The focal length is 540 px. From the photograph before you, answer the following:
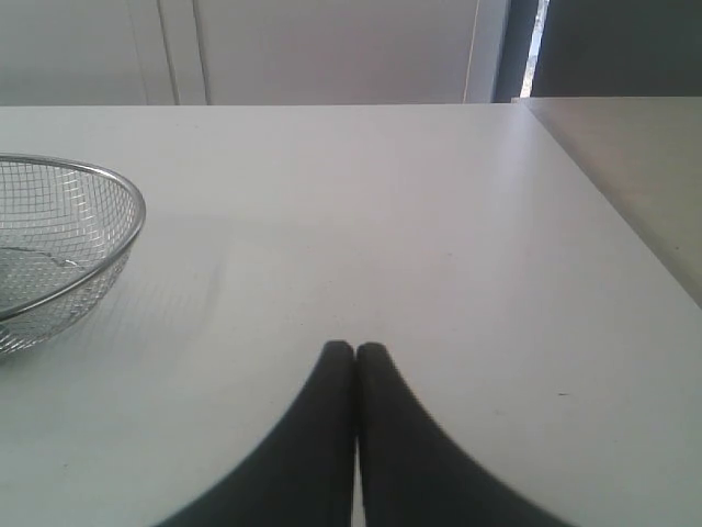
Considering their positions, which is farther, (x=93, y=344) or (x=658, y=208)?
(x=658, y=208)

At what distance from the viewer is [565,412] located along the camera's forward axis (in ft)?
1.04

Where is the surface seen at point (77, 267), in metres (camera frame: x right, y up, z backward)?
(-0.204, -0.021, -0.408)

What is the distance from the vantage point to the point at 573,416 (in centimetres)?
31.4

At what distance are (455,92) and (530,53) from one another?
15.5 centimetres

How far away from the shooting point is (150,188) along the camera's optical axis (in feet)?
1.72

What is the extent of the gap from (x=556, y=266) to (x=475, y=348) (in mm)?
124

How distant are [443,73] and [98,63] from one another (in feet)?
2.21

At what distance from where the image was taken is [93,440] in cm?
29.4

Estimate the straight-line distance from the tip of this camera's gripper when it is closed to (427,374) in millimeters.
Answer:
228

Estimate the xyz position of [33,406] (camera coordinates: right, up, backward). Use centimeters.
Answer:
(-18.0, -9.5, -31.1)

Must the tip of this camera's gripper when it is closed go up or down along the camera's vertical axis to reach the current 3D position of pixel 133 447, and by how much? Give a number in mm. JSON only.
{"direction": "down", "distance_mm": 77}

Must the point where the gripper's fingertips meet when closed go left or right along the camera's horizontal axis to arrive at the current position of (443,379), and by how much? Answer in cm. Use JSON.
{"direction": "right", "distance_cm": 5.7}

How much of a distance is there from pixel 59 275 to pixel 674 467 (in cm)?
41.2

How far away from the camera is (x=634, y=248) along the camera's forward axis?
18.05 inches

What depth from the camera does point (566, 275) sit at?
0.42 m

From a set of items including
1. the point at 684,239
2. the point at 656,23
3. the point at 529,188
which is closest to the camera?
the point at 684,239

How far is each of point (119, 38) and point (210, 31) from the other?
6.87 inches

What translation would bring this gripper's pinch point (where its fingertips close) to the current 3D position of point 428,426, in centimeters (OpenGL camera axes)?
(1.0, 0.5, 3.7)

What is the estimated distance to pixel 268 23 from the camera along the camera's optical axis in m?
1.02

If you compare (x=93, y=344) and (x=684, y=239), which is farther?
(x=684, y=239)

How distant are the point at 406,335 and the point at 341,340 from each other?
1.75 inches

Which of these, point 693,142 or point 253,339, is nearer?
point 253,339

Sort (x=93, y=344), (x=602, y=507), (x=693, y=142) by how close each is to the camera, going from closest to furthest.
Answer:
1. (x=602, y=507)
2. (x=93, y=344)
3. (x=693, y=142)

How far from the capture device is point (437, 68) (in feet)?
3.52

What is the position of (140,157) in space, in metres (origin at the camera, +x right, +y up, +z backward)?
(-0.221, 0.087, -0.577)

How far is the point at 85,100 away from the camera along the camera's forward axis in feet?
3.60
